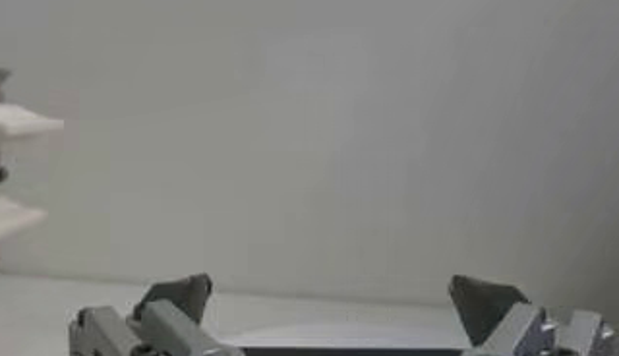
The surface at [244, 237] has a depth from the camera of 725 mm.
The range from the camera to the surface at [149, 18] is 687 mm.
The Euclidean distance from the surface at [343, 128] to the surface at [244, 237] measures 166 mm.
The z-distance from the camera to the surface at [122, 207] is 714 mm.
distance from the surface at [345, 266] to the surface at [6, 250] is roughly 382 mm
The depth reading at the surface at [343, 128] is 714 mm.
